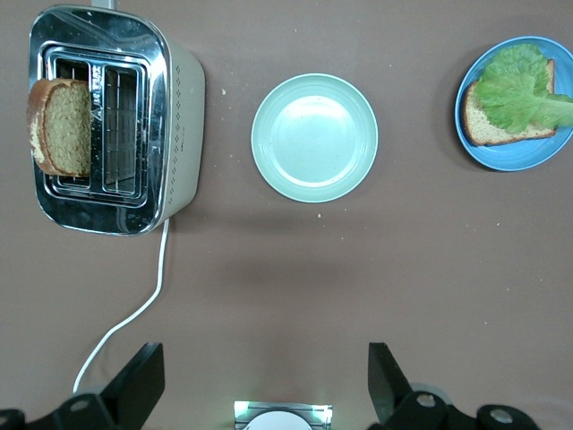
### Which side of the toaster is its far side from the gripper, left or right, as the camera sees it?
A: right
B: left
B

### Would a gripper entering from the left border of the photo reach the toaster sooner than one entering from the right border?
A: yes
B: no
A

